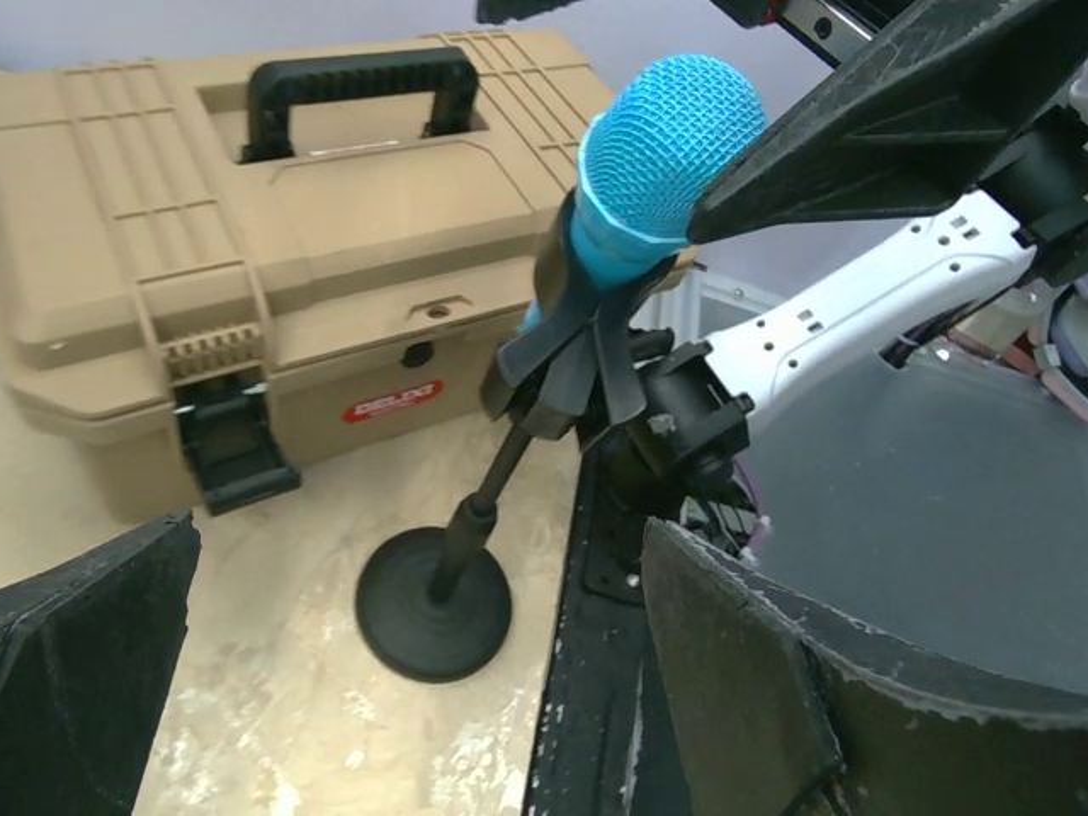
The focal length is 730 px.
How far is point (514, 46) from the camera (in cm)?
54.0
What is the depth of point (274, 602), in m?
0.493
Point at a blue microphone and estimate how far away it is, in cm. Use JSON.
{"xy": [680, 123], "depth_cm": 19.7}
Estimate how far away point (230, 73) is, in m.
0.455
